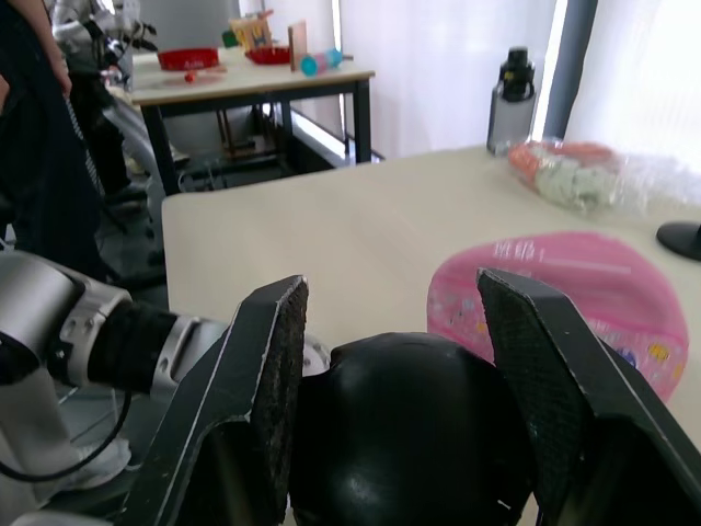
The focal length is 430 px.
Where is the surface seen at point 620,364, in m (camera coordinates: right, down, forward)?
(0.040, 0.016, 0.062)

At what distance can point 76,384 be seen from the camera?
0.28 m

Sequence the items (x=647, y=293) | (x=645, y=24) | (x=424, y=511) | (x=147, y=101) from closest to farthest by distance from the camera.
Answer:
(x=424, y=511), (x=647, y=293), (x=645, y=24), (x=147, y=101)

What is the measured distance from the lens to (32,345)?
270mm

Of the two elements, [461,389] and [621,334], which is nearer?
[461,389]

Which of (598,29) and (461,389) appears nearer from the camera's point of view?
(461,389)

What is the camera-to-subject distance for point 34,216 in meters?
1.05

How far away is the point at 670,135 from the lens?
2.445ft

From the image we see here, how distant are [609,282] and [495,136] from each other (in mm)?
621

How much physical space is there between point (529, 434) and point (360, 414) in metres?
0.03

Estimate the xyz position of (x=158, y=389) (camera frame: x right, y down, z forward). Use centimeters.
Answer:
(-12.5, 8.6, 27.7)

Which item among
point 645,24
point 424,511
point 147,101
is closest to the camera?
point 424,511

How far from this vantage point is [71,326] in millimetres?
283

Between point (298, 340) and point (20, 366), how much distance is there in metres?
0.28

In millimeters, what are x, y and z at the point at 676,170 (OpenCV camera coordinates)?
(455, -122, 587)

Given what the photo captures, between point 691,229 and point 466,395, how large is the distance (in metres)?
0.64

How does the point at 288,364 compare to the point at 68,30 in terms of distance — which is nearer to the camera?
the point at 288,364

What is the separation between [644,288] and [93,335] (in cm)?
35.5

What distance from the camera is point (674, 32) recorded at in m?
0.72

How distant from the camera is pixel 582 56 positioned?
891mm

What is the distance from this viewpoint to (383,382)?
0.08m

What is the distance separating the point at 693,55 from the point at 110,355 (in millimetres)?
924

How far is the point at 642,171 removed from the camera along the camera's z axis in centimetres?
58.5
